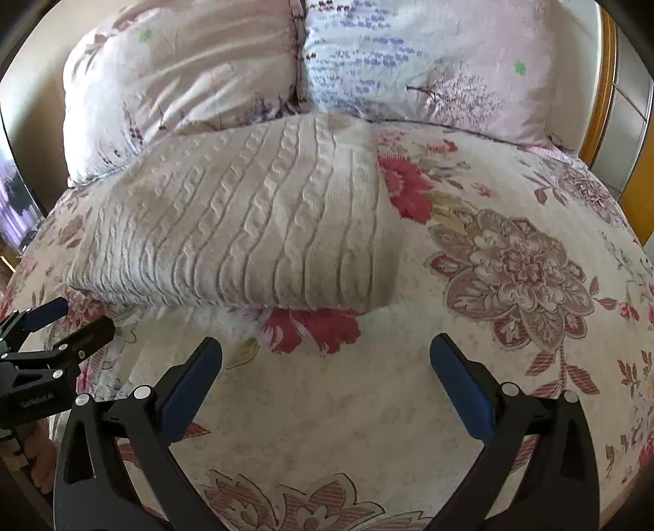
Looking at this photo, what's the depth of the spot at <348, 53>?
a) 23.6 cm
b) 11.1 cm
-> a
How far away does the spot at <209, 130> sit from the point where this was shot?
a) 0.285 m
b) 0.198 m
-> a
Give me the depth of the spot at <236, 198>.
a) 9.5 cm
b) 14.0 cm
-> b
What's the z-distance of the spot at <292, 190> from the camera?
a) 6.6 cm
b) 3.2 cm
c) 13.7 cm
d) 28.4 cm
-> c
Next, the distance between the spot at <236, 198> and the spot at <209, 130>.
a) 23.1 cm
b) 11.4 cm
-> a
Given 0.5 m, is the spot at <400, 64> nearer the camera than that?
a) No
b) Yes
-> b
